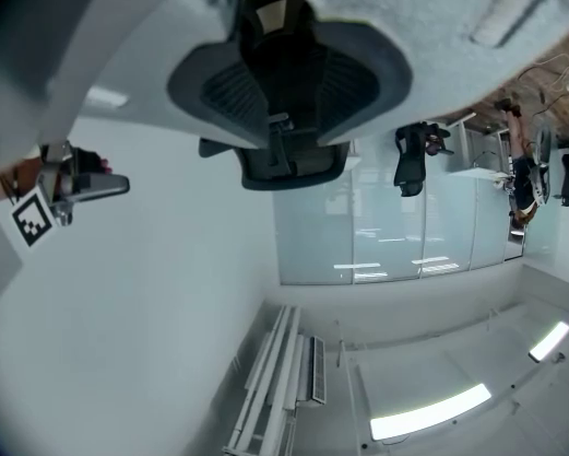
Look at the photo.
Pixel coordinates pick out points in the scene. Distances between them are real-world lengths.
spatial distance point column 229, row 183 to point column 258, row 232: 88 centimeters
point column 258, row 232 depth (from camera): 230 centimeters
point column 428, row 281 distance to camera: 191 centimeters
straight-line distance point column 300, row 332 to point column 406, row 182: 262 centimeters
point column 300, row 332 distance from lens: 241 centimeters
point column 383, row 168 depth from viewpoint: 186 centimeters
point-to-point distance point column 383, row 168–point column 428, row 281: 183 centimeters
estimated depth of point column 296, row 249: 224 centimeters
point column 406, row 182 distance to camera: 143 centimeters
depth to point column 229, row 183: 161 centimeters
